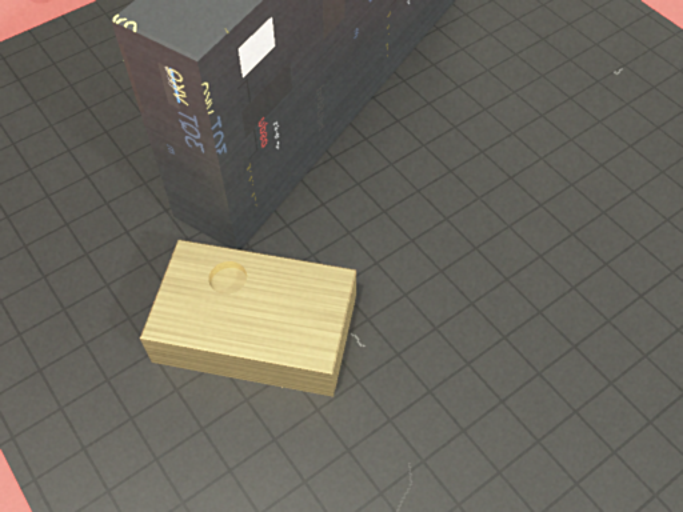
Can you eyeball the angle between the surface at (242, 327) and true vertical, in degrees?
90°

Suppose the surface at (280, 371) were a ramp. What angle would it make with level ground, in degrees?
89°

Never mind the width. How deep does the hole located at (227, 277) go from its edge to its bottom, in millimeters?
4 mm

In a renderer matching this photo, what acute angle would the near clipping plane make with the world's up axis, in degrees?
57°

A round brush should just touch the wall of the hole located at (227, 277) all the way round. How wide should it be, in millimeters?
13 mm

